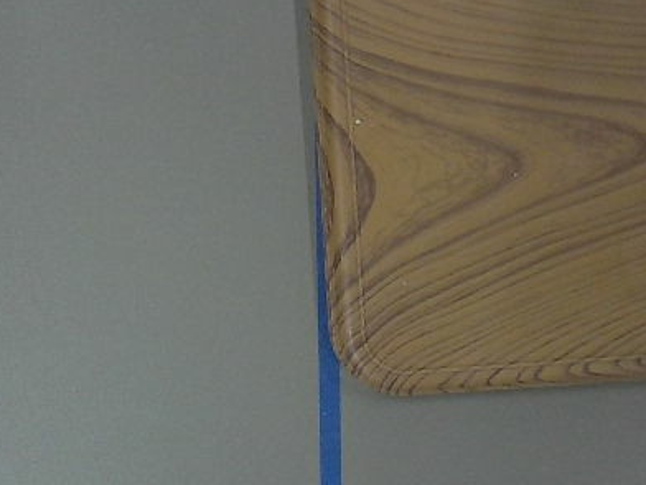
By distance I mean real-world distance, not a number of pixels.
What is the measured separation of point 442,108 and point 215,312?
137 millimetres

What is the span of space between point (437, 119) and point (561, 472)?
17.6 centimetres

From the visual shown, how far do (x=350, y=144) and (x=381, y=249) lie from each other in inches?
1.92

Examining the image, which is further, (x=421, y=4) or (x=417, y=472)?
(x=417, y=472)

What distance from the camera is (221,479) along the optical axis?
14.26 inches

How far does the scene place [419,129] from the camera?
33.9 centimetres

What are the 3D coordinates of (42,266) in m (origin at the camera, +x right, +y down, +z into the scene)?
(-0.130, 0.011, 0.346)

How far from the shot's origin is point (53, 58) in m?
0.336

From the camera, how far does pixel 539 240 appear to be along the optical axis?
348 mm

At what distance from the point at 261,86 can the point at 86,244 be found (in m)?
0.108

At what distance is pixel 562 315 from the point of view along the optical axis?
352 millimetres

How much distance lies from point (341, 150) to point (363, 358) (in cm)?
9.4

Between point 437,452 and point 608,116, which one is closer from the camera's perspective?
point 608,116

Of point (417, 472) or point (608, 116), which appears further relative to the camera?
point (417, 472)

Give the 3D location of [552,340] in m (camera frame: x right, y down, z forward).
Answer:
(0.102, 0.044, 0.353)

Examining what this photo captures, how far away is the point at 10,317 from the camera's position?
1.140ft

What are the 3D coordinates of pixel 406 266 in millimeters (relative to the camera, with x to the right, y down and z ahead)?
(37, 11, 345)

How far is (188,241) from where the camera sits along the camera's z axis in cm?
34.9

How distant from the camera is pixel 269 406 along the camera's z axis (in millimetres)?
360

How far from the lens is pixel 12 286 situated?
1.136 ft

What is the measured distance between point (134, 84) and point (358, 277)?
133mm
